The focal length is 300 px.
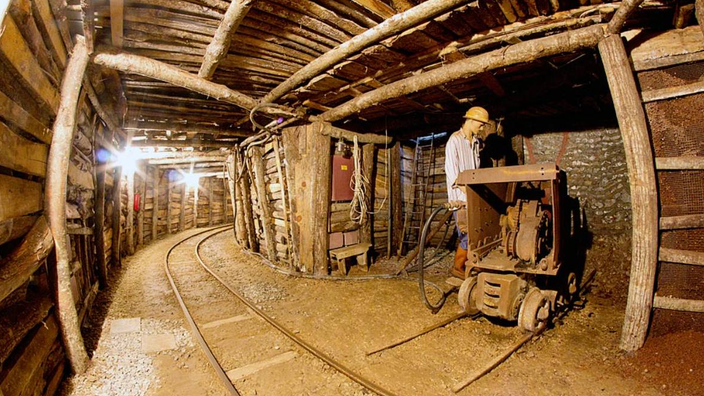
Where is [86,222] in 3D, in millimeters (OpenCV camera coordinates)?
(-4083, 372, 4510)

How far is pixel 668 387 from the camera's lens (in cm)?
229

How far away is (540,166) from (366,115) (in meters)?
3.73

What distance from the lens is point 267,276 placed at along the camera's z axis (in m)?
6.09

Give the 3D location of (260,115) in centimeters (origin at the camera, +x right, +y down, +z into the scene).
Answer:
(-181, -164, 582)

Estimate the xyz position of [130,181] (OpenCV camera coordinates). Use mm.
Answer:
(-6998, -528, 9269)

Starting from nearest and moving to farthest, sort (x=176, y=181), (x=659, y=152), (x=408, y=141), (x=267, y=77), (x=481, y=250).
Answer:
(x=659, y=152) → (x=481, y=250) → (x=267, y=77) → (x=408, y=141) → (x=176, y=181)

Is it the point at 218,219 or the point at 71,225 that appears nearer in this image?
the point at 71,225

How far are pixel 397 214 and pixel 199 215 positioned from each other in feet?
39.4

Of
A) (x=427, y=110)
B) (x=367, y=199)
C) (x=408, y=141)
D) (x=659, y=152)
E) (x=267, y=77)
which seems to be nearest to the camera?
(x=659, y=152)

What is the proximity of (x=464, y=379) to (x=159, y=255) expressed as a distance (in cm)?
879

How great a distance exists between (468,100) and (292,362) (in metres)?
4.67

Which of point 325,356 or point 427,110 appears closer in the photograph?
point 325,356

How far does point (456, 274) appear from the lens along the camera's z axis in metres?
4.81

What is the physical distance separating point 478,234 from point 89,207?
18.8ft

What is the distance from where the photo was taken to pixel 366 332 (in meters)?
3.55

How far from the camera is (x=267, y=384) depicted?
2.66 meters

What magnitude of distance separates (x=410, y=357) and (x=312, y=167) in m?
3.83

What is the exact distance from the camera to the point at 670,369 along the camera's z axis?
2425mm

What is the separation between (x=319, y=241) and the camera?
5876mm

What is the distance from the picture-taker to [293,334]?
351 cm

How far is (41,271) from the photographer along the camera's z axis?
2.66 meters
